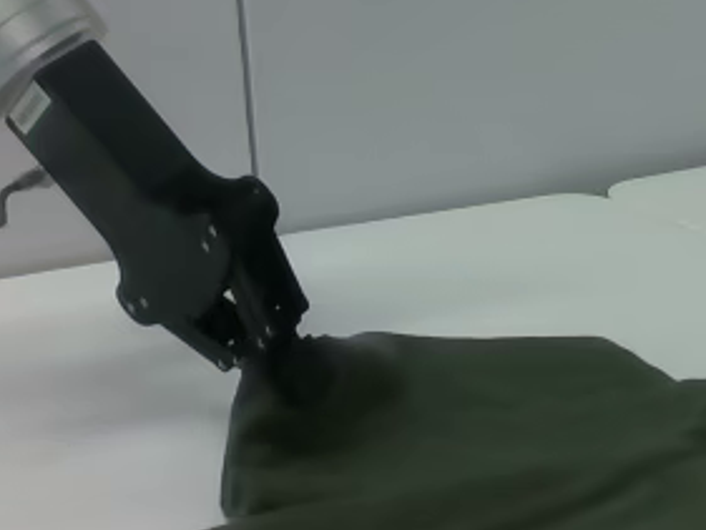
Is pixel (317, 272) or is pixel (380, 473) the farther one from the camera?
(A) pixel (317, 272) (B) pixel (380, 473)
(A)
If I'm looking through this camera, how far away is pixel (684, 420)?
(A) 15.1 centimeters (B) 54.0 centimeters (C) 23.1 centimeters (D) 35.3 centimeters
(B)
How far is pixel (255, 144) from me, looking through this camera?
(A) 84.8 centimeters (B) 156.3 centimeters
(A)
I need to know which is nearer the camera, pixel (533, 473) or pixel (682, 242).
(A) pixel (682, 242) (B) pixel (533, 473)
(B)
